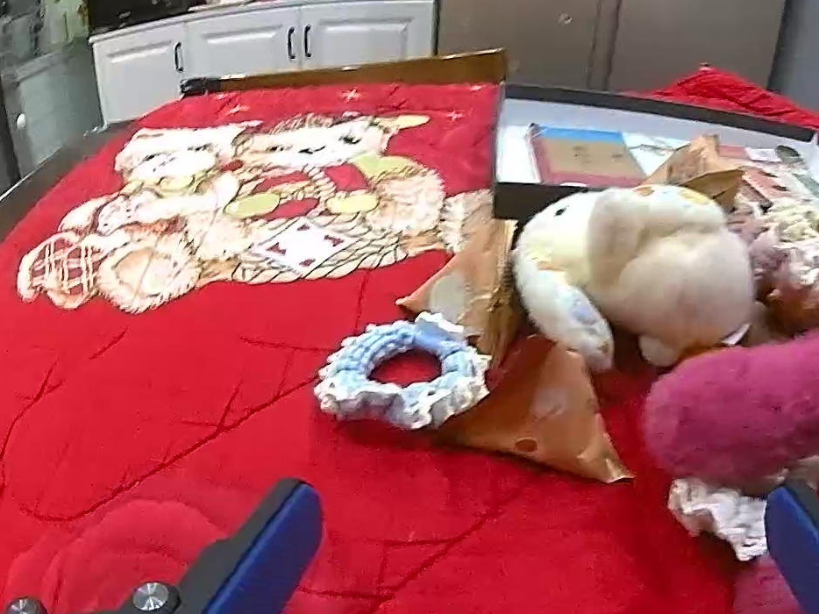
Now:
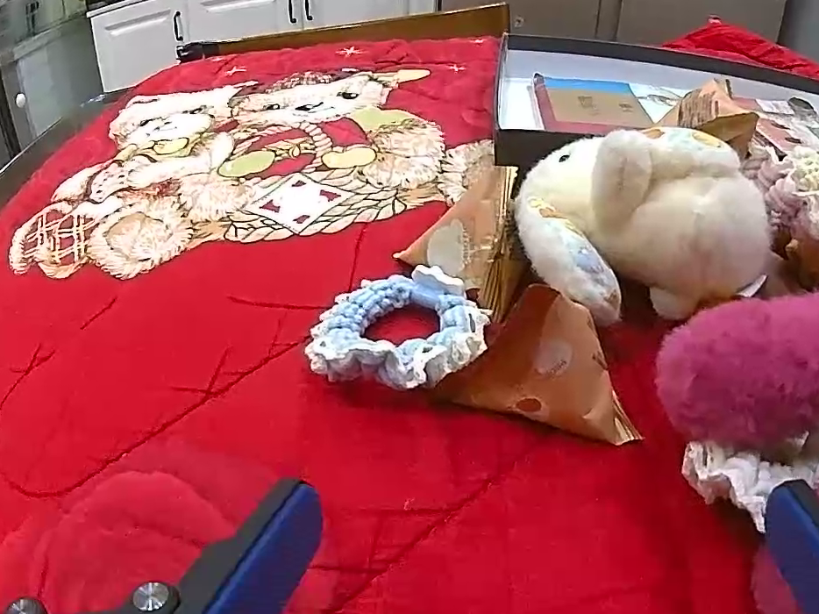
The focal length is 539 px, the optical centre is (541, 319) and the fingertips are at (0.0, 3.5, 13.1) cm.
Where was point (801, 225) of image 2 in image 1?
[783, 277]
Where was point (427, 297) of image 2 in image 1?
[430, 343]
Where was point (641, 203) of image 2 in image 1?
[632, 257]
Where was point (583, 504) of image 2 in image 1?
[576, 537]
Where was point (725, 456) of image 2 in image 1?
[707, 492]
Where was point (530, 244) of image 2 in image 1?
[528, 295]
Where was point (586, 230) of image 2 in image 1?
[580, 282]
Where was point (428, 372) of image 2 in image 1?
[432, 414]
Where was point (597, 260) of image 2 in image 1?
[591, 311]
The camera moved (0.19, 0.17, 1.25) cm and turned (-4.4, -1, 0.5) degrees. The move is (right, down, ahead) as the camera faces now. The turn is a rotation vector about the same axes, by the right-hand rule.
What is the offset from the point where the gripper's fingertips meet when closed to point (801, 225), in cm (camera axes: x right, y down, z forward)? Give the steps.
In image 1: (783, 277)
Lens distortion: too large to triangulate
Depth by eye ≈ 17.4 cm
Right of the camera ≈ 9.3 cm
Down from the camera ≈ -3.4 cm
From the fingertips = (right, down, depth) − fingertips = (9.3, -3.4, 17.4) − (0.0, 3.5, 13.1) = (9.3, -6.9, 4.3) cm
Between the fingers? no
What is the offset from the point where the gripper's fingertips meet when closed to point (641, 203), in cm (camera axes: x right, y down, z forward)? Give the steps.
In image 1: (632, 257)
Lens distortion: too large to triangulate
Depth by eye ≈ 17.2 cm
Right of the camera = (x − centre x) × depth / focal length = (641 − 541) × 17.2 / 539 = 3.2 cm
Down from the camera = (y − centre y) × depth / focal length = (203 − 319) × 17.2 / 539 = -3.7 cm
From the fingertips = (right, down, depth) − fingertips = (3.2, -3.7, 17.2) − (0.0, 3.5, 13.1) = (3.2, -7.2, 4.1) cm
Between the fingers? no
